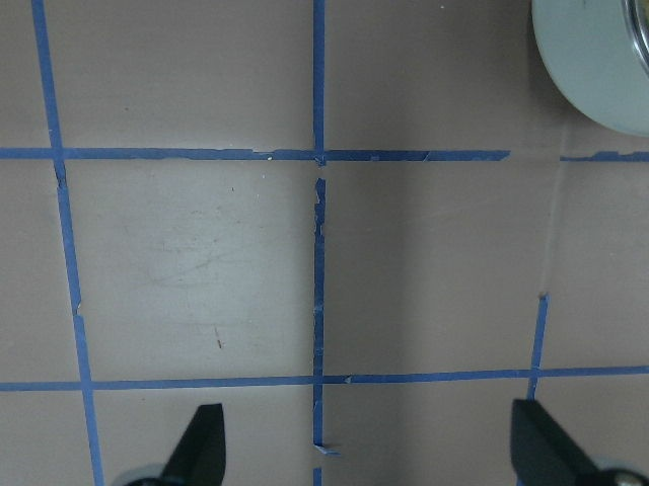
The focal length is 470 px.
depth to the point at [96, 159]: 17.0 in.
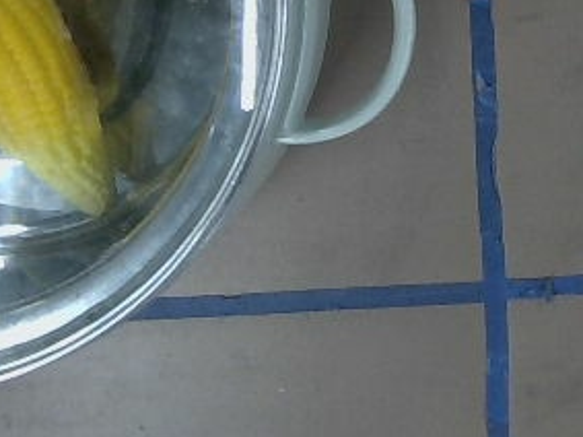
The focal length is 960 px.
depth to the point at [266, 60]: 10.7 in.
